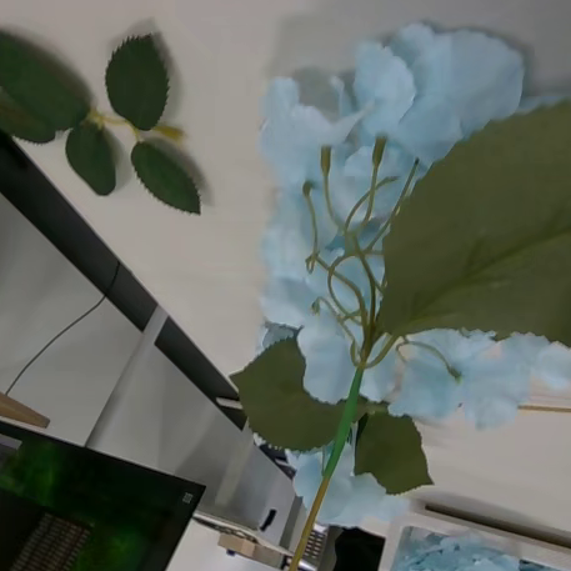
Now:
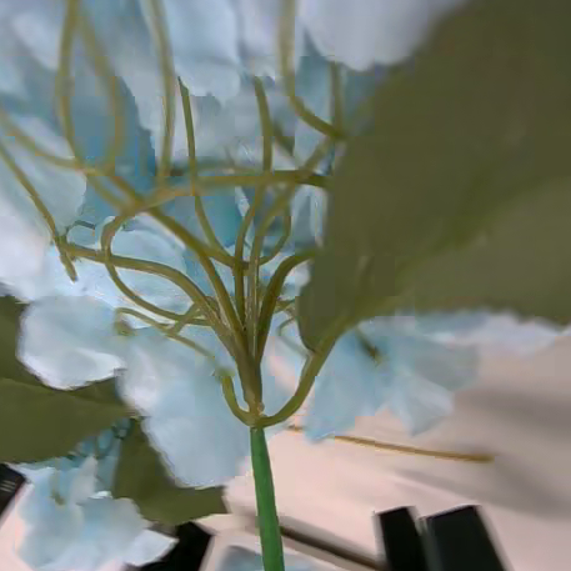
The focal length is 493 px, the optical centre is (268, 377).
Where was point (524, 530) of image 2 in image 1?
out of view
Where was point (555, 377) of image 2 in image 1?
out of view
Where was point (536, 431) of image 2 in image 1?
out of view
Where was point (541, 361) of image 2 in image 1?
out of view
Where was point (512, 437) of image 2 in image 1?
out of view
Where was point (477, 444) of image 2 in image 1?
out of view
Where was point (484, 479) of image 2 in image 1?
out of view
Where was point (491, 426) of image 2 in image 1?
out of view
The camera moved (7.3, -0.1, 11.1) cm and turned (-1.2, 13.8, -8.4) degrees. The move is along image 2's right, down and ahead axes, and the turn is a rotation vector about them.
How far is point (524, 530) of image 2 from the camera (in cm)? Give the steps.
In image 1: out of view, so can't triangulate
Depth by eye ~ 26.5 cm
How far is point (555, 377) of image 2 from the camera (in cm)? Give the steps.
In image 1: out of view, so can't triangulate
Depth by eye ~ 14.9 cm
